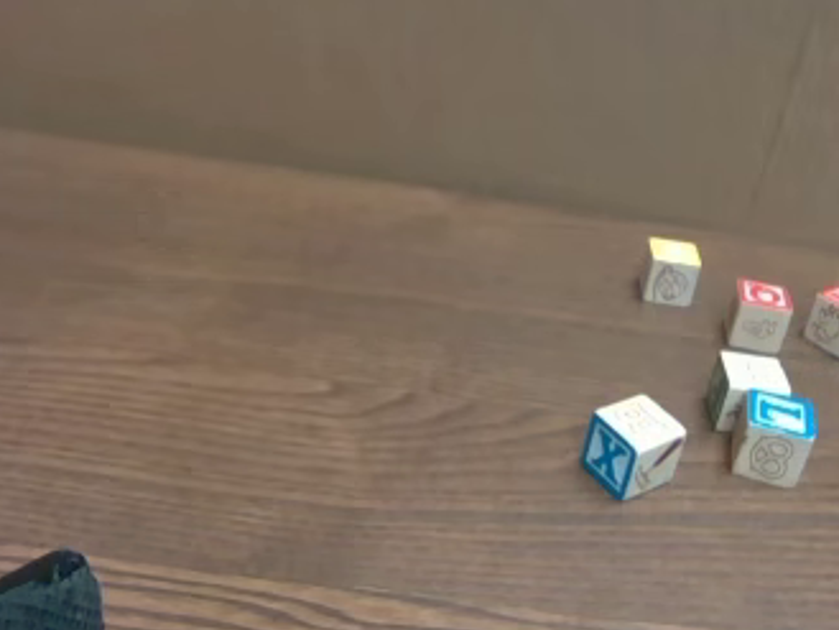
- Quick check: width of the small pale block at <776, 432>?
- 3.4 cm
